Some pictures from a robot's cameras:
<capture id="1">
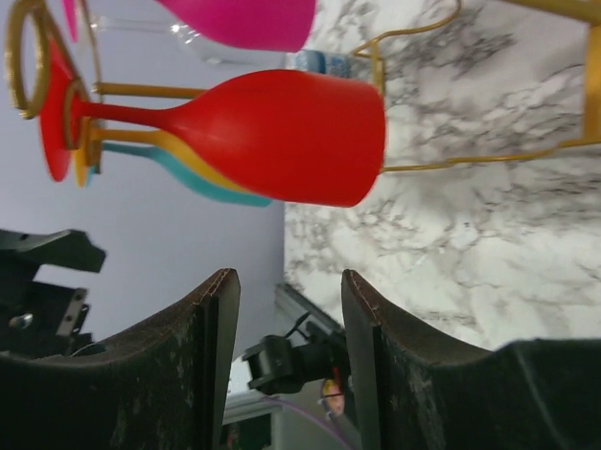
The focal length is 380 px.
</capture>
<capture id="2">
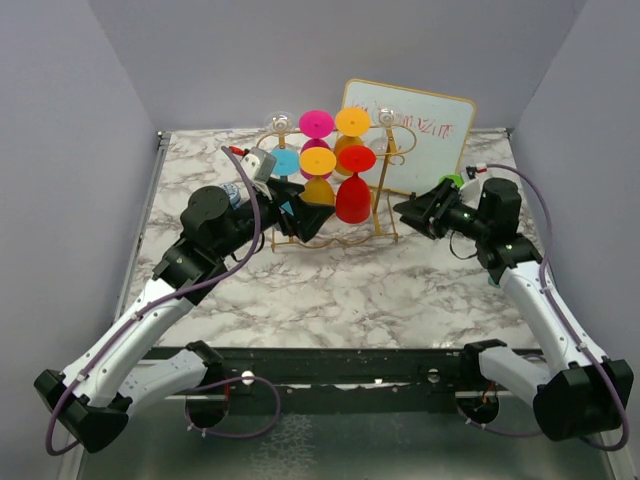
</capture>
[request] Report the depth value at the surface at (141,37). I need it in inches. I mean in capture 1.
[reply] 29.1
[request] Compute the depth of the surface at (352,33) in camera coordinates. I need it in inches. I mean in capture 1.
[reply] 22.0
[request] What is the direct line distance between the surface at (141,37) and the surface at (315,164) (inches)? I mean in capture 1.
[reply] 27.9
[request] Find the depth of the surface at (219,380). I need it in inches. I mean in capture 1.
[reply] 4.4
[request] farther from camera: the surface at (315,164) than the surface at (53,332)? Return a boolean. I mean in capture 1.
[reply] False
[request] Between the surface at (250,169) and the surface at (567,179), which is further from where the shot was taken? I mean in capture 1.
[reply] surface at (567,179)
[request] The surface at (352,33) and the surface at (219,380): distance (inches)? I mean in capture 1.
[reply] 22.3
